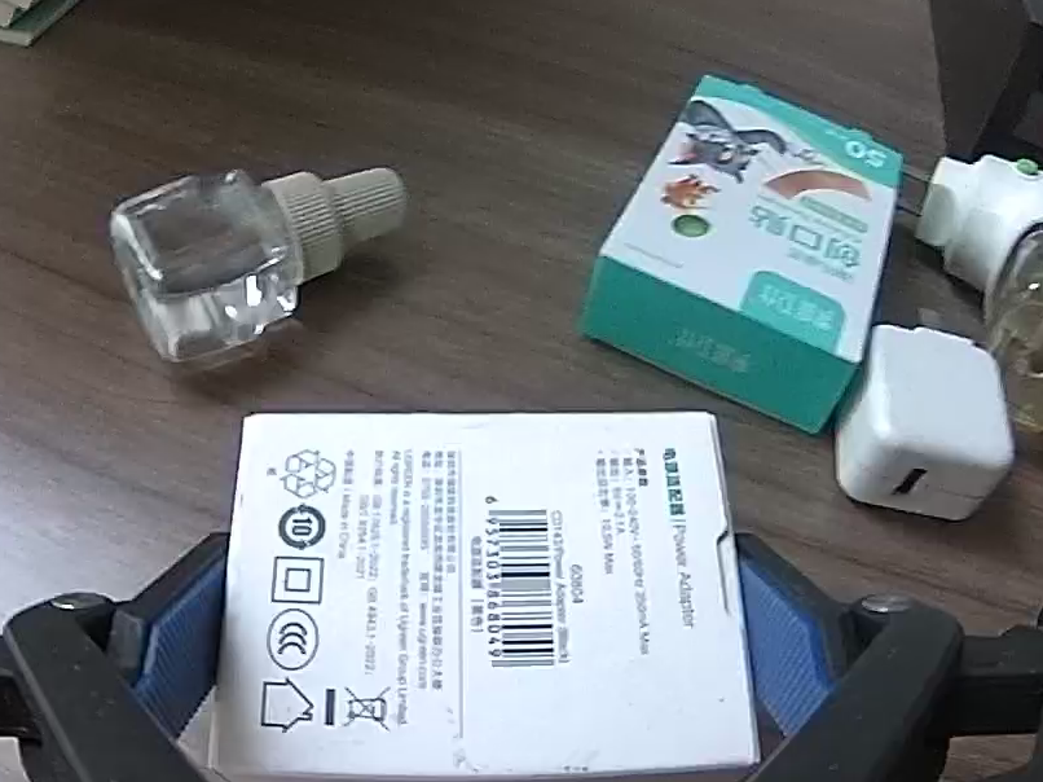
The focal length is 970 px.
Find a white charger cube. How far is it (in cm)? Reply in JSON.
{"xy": [924, 439], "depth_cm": 21.2}
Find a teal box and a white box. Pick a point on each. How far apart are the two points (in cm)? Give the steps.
Teal box: at (736, 275), depth ≈ 23.6 cm
White box: at (457, 609), depth ≈ 12.9 cm
Gap across the image ≈ 8.5 cm
Depth gap = 23.6 − 12.9 = 10.7 cm
Total distance = √(gap across the image² + depth gap²) = √(8.5² + 10.7²) = 13.7 cm
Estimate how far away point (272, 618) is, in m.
0.128
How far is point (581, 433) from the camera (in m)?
0.146
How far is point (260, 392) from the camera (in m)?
0.234
